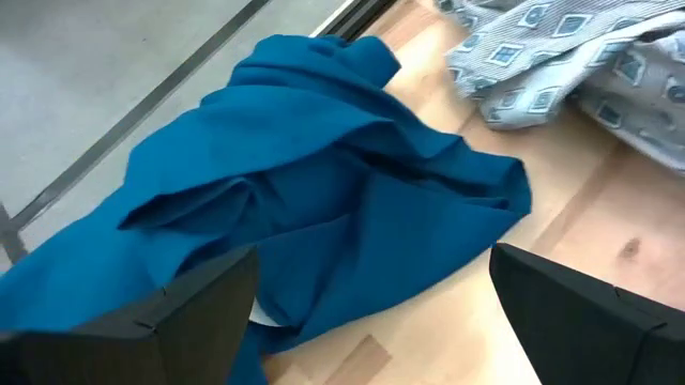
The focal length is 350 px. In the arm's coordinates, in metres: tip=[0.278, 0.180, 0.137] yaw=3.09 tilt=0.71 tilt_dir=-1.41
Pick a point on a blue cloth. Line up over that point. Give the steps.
Blue cloth: at (321, 182)
Spot straight below the gripper: (396, 290)
Offset right in the picture ≈ -0.044 m
Offset up in the picture ≈ 0.066 m
Picture right, in the arm's axes = (cos(yaw), sin(yaw)) = (cos(3.09), sin(3.09)) = (-0.999, 0.052)
Picture up, in the arm's axes = (-sin(yaw), cos(yaw)) = (-0.052, -0.999)
Move = offset right × picture right + offset up × picture up = -0.044 × (-0.999, 0.052) + 0.066 × (-0.052, -0.999) = (0.041, -0.068) m
Goal = tip + move = (0.278, 0.180) + (0.041, -0.068) = (0.319, 0.112) m
Distance to move = √(0.041² + (-0.068)²) = 0.079 m
Lined up already (within 0.02 m)? 0.079 ≥ 0.02, so no
